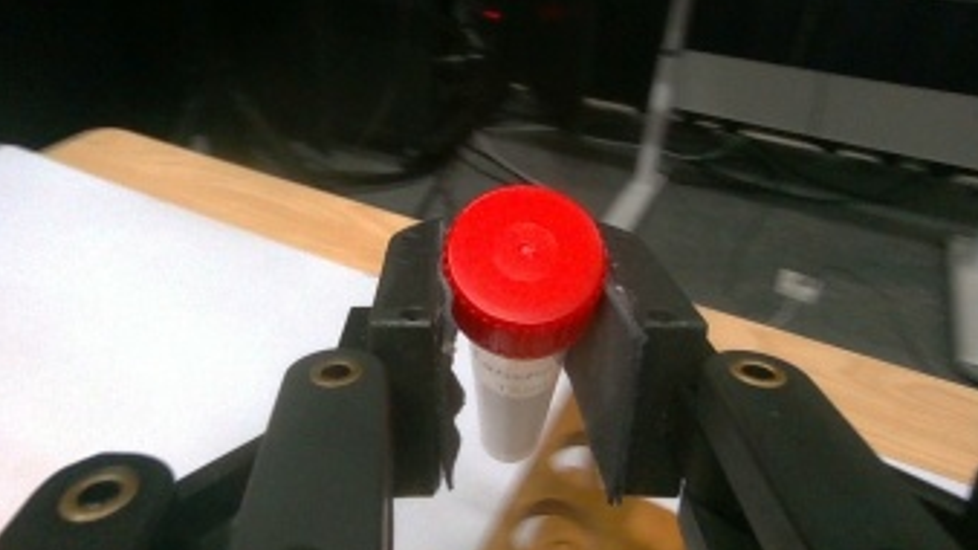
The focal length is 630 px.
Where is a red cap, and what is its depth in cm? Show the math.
Position in the image: (522, 247)
Edges: (447, 272), (603, 272)
Span in pixels = 603 - 447 = 156 px
Physical span ~ 1.8 cm
Distance = focal length * physical span / span in pixels = 630 * 1.8 / 156 = 7.3 cm
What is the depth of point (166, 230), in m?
0.458
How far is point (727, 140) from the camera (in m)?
1.994
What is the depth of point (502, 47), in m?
2.038
